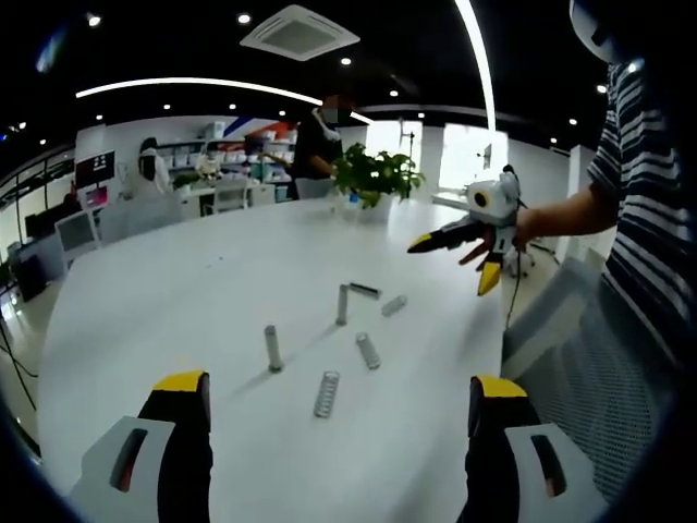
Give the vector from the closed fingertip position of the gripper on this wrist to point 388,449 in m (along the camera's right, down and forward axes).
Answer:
(0.034, 0.095, 0.035)

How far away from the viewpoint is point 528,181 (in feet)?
10.57

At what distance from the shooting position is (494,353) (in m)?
0.26

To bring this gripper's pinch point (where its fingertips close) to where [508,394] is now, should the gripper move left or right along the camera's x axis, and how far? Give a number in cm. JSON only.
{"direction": "right", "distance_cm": 6.7}

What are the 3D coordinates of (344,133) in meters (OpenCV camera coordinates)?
(0.001, -3.544, 5.265)

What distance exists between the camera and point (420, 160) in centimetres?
455.7

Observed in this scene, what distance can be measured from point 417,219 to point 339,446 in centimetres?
106.6

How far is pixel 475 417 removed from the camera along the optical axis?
6.9 centimetres

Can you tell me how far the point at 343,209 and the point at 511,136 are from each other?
4.63 metres

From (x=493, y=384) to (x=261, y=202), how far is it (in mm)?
3273

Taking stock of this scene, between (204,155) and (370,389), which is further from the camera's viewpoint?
(204,155)

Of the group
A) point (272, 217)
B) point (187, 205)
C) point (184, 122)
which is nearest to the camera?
point (272, 217)

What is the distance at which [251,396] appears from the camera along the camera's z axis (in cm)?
19.1

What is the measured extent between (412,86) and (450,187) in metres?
2.27

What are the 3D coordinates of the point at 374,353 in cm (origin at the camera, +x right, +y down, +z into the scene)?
(3.5, 10.1, 26.2)

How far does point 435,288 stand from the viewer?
1.400 ft

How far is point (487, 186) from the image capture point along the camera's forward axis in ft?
0.89

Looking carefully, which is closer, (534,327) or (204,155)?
(534,327)

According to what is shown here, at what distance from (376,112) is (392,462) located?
6.11m

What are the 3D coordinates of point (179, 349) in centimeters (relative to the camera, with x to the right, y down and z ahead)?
(-21.1, 10.2, 22.6)

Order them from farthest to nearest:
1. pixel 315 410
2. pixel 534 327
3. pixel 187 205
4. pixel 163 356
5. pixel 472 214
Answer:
pixel 187 205 > pixel 472 214 > pixel 534 327 > pixel 163 356 > pixel 315 410

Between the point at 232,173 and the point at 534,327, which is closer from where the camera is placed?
the point at 534,327

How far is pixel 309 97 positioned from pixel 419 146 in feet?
8.68

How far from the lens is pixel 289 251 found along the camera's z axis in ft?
1.86

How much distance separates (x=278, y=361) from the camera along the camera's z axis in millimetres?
222

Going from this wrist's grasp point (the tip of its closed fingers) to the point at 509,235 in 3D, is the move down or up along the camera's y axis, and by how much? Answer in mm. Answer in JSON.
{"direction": "up", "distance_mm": 109}

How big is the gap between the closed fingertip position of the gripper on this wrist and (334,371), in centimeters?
13.3
